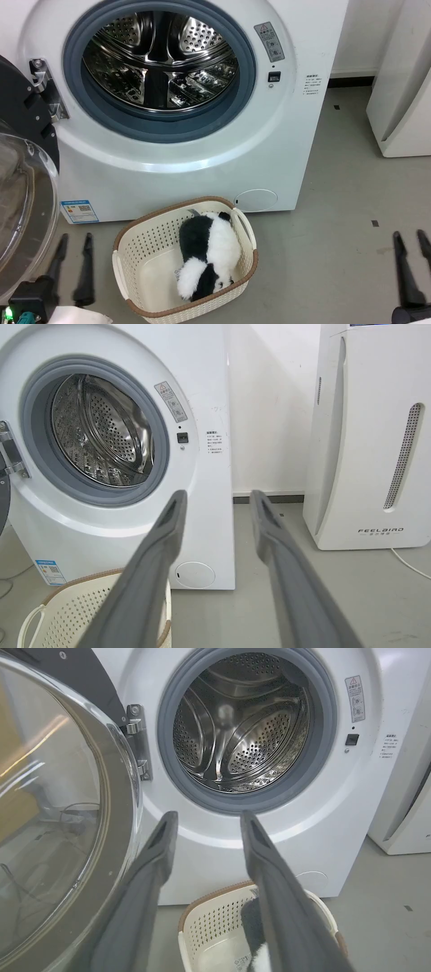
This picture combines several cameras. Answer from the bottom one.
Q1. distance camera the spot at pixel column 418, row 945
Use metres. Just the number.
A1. 0.543

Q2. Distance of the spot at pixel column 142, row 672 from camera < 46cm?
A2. yes

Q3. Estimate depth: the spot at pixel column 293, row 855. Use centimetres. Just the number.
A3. 54.3

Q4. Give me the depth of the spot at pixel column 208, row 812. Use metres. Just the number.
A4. 0.493

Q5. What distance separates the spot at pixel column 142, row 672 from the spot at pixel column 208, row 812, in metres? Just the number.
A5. 0.292

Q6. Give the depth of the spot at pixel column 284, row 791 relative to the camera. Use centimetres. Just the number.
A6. 47.6

